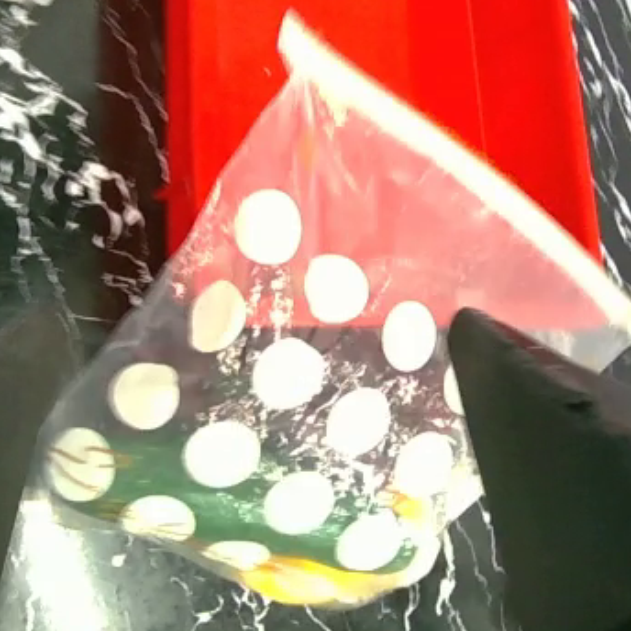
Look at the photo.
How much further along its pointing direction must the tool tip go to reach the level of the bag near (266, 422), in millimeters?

47 millimeters

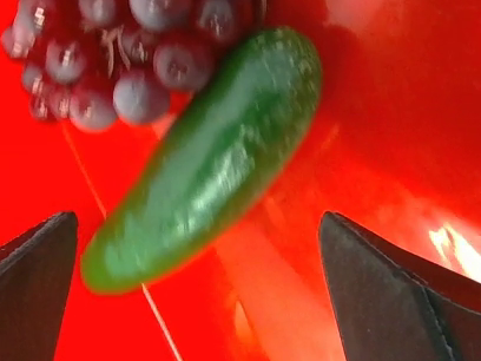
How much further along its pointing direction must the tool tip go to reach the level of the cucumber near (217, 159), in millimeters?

25 millimeters

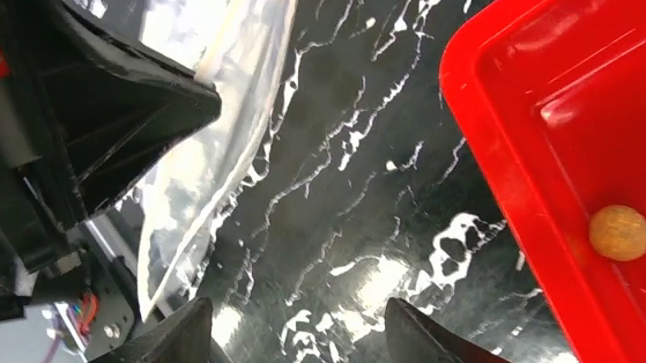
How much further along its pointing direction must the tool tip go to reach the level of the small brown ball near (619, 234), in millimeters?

43 millimeters

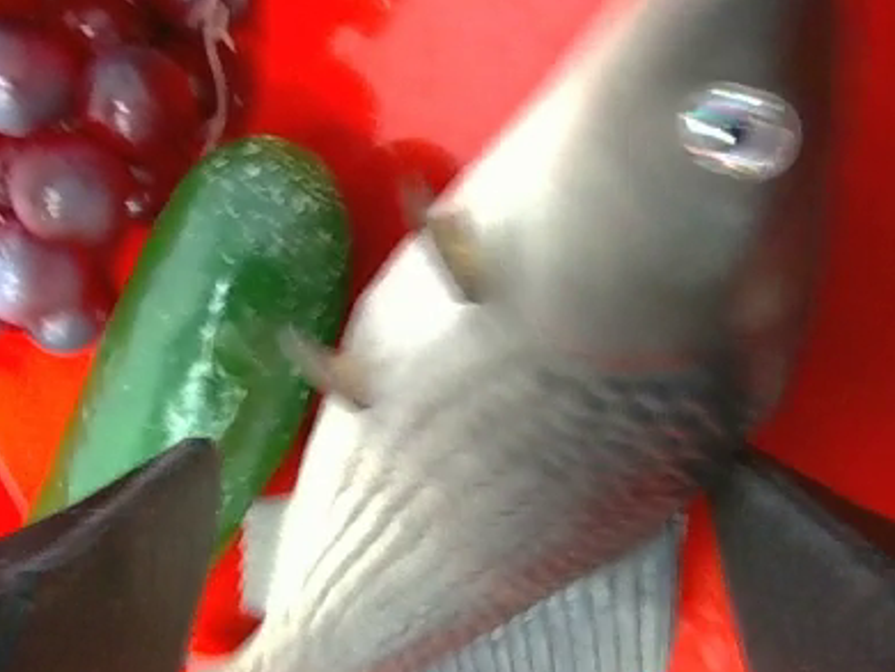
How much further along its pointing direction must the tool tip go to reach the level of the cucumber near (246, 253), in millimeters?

30 millimeters

